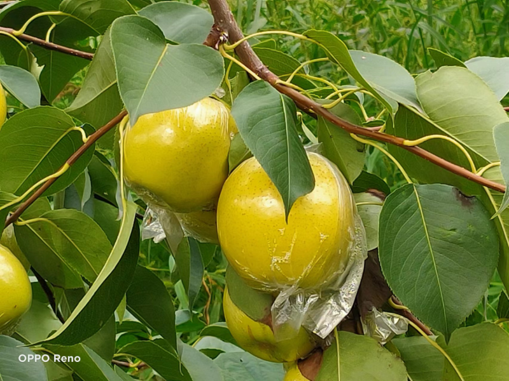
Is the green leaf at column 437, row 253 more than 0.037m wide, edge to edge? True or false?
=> True.
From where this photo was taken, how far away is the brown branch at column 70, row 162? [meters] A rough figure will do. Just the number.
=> 0.64
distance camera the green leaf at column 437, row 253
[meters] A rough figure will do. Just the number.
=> 0.58
